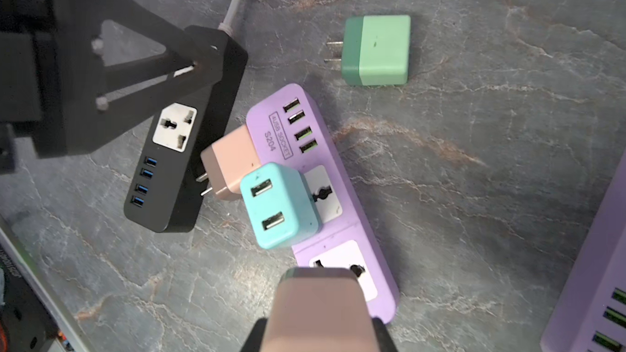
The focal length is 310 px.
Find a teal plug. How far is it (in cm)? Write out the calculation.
Position in the image: (374, 61)
Edge pixels: (342, 50), (408, 50)
Size in pixels = 408 − 342 = 66 px
Physical size ≈ 4.5 cm
Distance from the camera = focal length × physical size ÷ size in pixels = 310 × 4.5 ÷ 66 = 21.1 cm
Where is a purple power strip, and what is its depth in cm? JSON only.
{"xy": [285, 122], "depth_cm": 22.1}
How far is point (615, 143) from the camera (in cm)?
18.6
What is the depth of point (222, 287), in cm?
24.9
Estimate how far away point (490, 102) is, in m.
0.211
